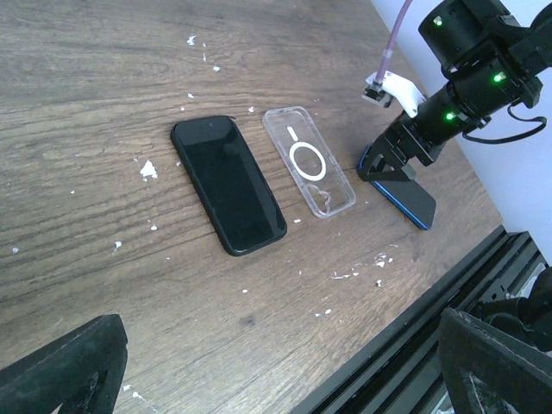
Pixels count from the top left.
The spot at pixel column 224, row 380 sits 11.1 in from the camera.
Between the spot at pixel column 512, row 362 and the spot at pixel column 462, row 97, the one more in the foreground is the spot at pixel column 512, row 362.
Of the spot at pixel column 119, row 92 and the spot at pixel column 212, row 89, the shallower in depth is the spot at pixel column 119, row 92.
